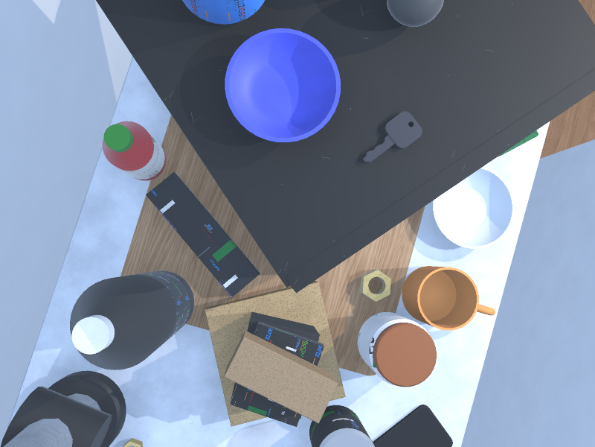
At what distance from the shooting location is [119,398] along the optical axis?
2.352ft

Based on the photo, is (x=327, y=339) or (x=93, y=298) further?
(x=327, y=339)

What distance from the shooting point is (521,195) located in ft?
2.598

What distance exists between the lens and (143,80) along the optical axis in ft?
2.519

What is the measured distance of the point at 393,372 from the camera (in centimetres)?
65.4

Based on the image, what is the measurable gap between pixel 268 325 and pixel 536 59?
39.7 cm

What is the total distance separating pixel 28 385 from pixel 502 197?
705 mm

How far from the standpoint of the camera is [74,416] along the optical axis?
0.618 m

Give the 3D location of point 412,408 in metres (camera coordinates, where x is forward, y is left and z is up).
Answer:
(0.763, -0.162, -0.261)

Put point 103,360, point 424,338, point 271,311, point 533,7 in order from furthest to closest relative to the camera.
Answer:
point 271,311
point 424,338
point 103,360
point 533,7

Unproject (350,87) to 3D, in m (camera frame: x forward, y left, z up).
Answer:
(0.389, -0.038, 0.098)

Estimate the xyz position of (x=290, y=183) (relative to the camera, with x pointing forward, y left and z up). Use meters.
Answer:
(0.383, 0.005, 0.028)

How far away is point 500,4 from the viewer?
40.0cm

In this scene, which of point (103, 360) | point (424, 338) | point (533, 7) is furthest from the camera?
point (424, 338)

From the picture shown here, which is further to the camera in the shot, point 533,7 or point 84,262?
point 84,262

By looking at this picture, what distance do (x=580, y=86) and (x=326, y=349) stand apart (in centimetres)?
45.5

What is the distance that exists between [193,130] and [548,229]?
41.17 inches

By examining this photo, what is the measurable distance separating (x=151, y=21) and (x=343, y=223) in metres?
0.198

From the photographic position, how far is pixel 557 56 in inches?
15.77

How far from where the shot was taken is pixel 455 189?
781 mm

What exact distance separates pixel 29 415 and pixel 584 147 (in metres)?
1.141

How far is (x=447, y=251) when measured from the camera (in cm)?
78.0
